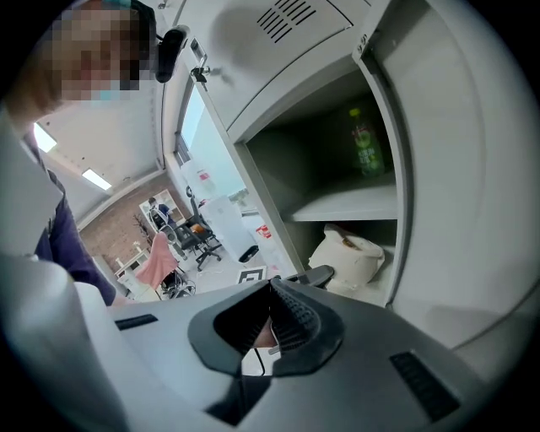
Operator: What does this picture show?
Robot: It shows a gripper in front of an open locker holding a few items, with a person and an office-like room off to the left.
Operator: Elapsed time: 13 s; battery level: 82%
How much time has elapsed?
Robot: 13 seconds have elapsed.
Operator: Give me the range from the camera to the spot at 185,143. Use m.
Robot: around 2.18m
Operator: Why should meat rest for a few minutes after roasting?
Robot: Resting helps the meat hold on to its juices when it's cut.
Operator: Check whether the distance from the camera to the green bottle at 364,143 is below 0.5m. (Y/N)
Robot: Y
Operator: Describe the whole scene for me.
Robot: A gripper points toward an open grey metal cabinet with a bottle on one shelf and a pale cloth-like item below it. A person whose face is blurred stands close by on the left. Behind them is an office-like room with chairs, ceiling lights and a brick-coloured wall.
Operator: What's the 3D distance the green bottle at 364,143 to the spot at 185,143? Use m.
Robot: around 3.13m
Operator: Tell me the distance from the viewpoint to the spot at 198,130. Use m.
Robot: around 1.58m
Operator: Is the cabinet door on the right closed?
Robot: No, it's open.
